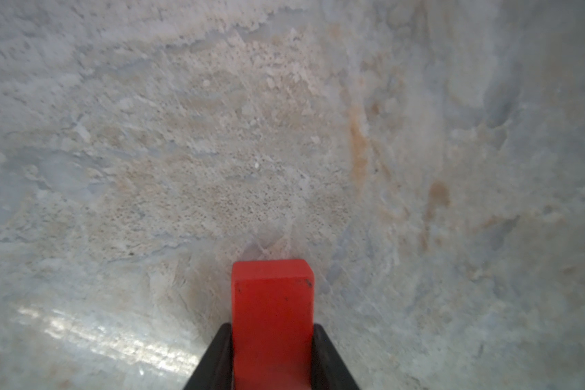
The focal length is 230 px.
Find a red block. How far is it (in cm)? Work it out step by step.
Location: (271, 286)
Edge pixels: (232, 335), (312, 335)
Size in pixels = 312 - 232 = 80 px
Real size ≈ 2.9 cm
Distance = focal length · real size / size in pixels = 230 · 2.9 / 80 = 8.3 cm
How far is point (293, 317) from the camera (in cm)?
8.2
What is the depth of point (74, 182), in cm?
8.3
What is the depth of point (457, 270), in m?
0.111
